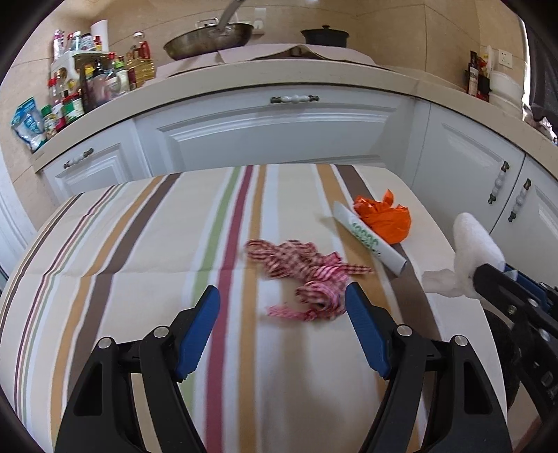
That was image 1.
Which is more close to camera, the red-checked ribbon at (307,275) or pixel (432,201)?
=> the red-checked ribbon at (307,275)
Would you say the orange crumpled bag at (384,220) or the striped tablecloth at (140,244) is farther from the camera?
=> the striped tablecloth
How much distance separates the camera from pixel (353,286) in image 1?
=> 4.2 in
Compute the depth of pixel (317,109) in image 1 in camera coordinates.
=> 18.6 in
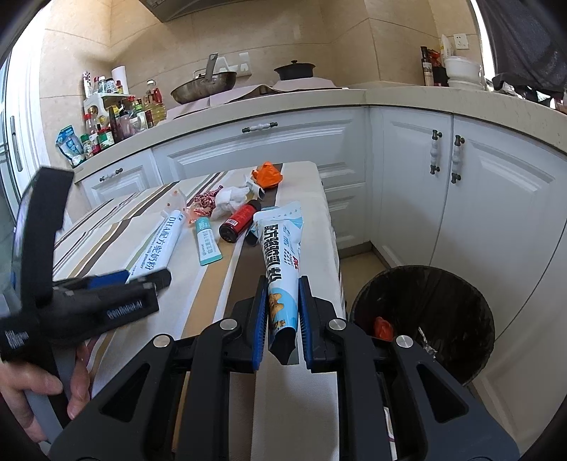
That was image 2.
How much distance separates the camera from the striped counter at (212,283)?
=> 7.3 in
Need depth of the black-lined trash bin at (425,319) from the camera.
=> 14.5 in
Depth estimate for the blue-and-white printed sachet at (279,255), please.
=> 4.8 in
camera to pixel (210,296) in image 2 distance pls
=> 6.7 in
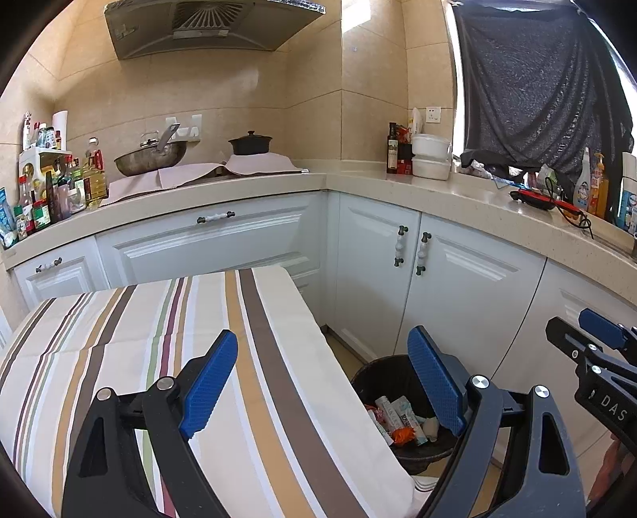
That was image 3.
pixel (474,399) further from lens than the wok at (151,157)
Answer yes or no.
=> no
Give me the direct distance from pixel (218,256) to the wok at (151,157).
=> 17.0 in
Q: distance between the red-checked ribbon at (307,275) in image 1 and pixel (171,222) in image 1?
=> 6.9 in
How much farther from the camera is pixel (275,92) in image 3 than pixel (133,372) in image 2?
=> 40.8 in
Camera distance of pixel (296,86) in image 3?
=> 40.4 in
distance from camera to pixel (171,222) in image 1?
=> 9.0 in
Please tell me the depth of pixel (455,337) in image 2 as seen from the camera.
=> 11.6 in
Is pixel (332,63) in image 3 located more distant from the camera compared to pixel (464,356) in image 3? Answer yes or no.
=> yes
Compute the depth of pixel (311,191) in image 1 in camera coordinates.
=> 10.3 in
